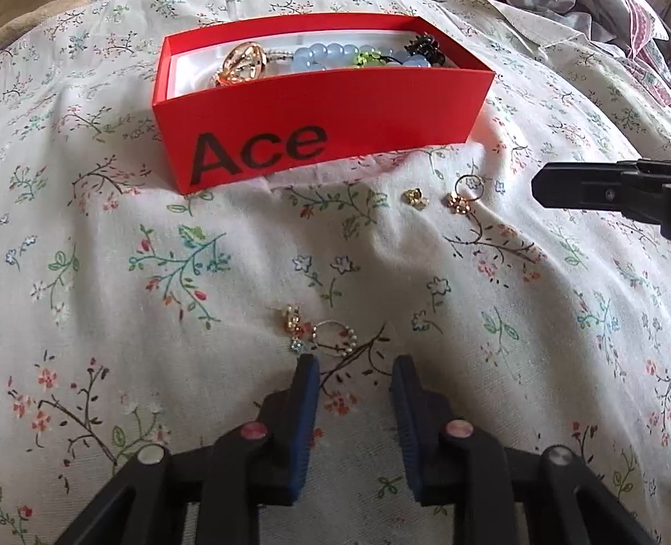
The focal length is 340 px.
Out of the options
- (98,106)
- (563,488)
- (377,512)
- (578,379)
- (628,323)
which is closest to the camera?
(563,488)

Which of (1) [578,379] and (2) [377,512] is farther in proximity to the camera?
(1) [578,379]

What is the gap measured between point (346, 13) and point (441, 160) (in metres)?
0.125

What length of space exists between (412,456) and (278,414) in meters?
0.037

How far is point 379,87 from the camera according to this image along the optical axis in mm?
148

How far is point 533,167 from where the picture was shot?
0.211 meters

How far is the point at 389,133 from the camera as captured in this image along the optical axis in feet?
0.582

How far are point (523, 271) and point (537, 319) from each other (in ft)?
0.089

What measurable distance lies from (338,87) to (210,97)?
0.058 meters

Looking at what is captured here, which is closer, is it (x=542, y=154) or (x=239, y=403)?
(x=239, y=403)

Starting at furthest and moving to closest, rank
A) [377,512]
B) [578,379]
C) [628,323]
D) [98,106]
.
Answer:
[98,106] > [628,323] > [578,379] > [377,512]

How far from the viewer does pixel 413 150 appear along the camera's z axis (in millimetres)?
190

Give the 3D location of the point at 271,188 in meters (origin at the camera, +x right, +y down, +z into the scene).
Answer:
(-0.033, -0.043, 0.169)

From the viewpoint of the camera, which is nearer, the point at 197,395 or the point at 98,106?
the point at 197,395

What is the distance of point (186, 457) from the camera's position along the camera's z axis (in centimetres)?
6.7

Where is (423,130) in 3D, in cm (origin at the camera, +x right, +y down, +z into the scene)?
(5.1, -8.4, 18.4)

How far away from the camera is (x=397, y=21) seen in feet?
0.639

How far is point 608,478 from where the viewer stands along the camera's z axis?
0.291ft

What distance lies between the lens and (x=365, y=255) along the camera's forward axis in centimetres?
14.8

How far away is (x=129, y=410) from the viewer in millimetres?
103

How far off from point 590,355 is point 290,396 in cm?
13.2

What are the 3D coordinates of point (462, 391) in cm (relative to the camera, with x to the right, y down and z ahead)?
(4.3, 4.1, 10.6)

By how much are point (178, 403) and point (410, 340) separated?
9.0 cm
